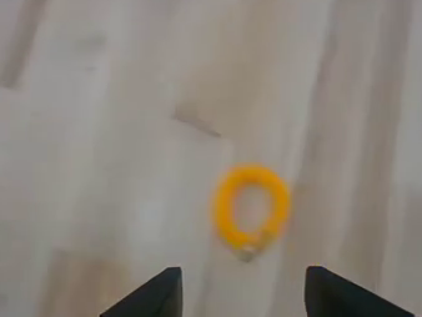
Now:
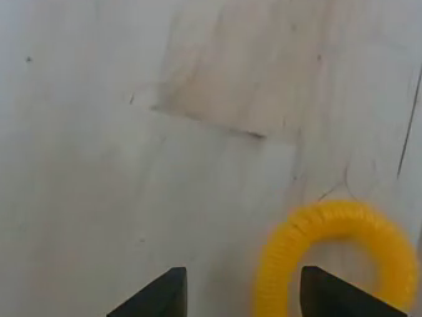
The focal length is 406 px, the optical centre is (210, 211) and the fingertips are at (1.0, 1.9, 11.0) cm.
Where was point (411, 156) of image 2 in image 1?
[290, 143]
